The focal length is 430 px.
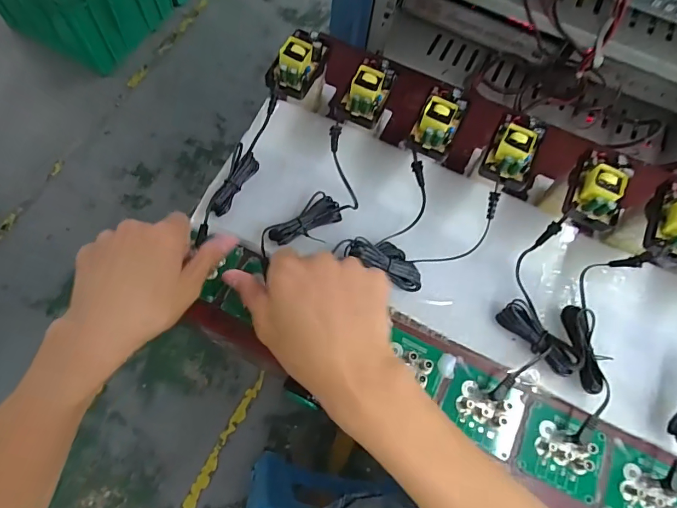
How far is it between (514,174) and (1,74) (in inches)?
71.61

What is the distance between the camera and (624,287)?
17.61 inches

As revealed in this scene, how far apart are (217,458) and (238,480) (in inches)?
2.85

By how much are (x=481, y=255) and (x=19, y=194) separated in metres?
1.373

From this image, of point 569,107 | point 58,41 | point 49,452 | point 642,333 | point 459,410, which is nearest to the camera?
point 49,452

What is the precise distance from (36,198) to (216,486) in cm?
99.2

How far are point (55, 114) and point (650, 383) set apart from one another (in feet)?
5.803

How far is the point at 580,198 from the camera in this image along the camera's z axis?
15.46 inches

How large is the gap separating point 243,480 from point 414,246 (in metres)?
0.851

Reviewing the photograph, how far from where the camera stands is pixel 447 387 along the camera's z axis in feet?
1.309

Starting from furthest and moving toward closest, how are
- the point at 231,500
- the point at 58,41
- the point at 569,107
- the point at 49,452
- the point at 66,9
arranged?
the point at 58,41 → the point at 66,9 → the point at 231,500 → the point at 569,107 → the point at 49,452

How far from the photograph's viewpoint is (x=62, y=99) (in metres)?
1.461

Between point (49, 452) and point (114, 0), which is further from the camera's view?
point (114, 0)

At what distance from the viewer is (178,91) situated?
5.423ft

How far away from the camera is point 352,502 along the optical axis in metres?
0.521

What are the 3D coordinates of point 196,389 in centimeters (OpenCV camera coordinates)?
(-36.9, 35.1, 107.9)

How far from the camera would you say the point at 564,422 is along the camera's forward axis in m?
0.398

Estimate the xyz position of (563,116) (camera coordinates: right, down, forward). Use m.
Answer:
(0.320, -0.197, 0.637)

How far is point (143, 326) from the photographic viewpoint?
0.983 feet

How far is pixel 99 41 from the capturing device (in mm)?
1373

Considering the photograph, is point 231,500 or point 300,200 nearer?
point 300,200

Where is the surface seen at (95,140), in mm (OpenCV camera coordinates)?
(-850, -397, 1425)

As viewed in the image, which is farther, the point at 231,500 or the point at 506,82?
the point at 231,500
